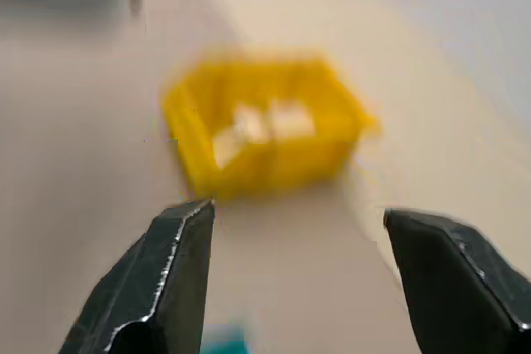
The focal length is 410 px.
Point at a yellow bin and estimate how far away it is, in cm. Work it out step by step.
Pixel: (266, 119)
Opposite edges: (169, 134), (365, 108)
Apparent size = sqrt((365 - 169)^2 + (134 - 108)^2) = 198 px
True size ≈ 18.0 cm
Distance = focal length * true size / apparent size = 410 * 18.0 / 198 = 37.3 cm
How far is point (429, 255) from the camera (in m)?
0.078
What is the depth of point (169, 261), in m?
0.065
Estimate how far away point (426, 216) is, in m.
0.084
